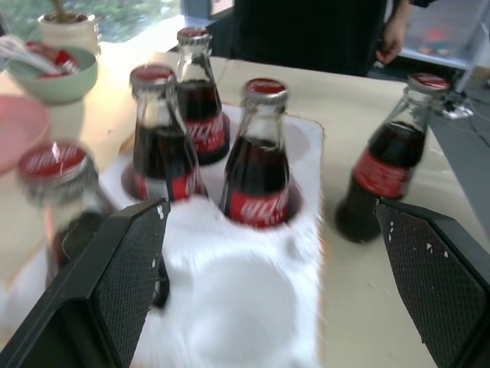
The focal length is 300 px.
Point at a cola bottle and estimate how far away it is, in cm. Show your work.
Position in the image: (385, 166)
Edges: (353, 241), (425, 74)
Size in the image = sqrt((425 - 353)^2 + (241 - 74)^2) = 182 px
Actual size: about 17.0 cm
Depth = focal length * actual size / size in the image = 300 * 17.0 / 182 = 28.0 cm
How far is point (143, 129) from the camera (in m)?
0.196
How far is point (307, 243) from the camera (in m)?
0.198
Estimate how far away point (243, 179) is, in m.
0.200
